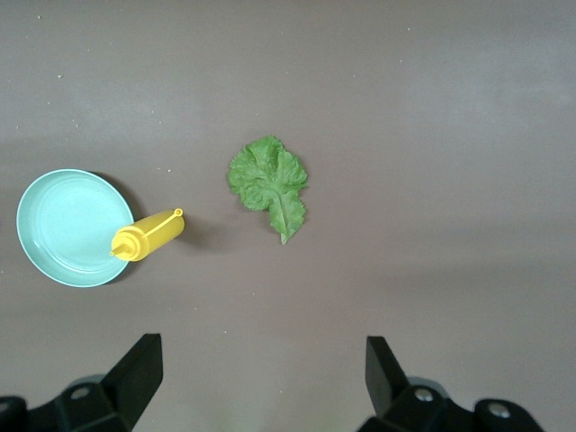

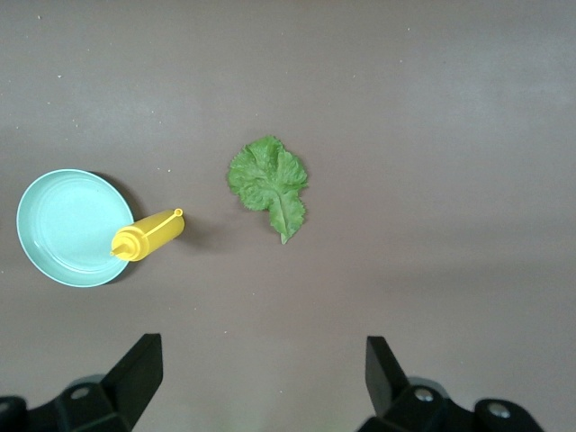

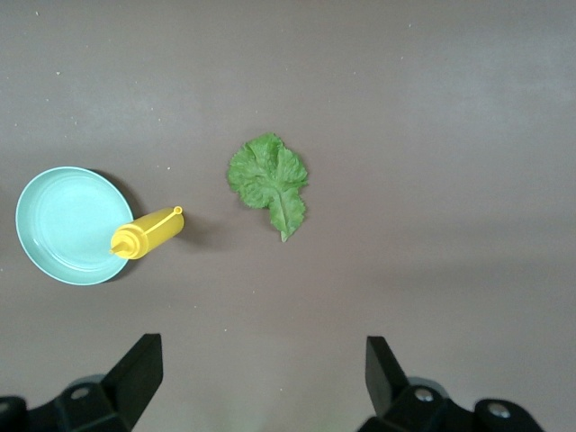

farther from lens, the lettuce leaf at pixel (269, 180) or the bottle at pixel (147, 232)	the lettuce leaf
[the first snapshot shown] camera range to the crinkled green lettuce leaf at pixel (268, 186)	0.549 metres
